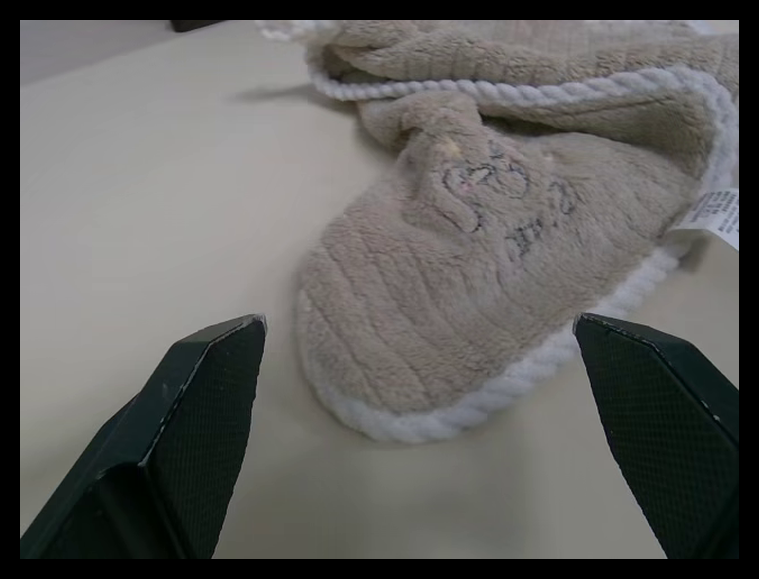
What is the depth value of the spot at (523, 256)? 14.9 centimeters
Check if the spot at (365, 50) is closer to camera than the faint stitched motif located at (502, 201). No
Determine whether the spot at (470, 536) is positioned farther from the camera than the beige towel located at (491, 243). No
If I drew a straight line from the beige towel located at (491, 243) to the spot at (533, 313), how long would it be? 2.7 centimeters
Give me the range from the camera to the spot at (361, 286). 15.0 centimeters
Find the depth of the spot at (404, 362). 13.6 centimeters
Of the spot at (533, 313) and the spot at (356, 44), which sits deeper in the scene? The spot at (356, 44)
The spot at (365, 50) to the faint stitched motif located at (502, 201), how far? 12.8 centimeters
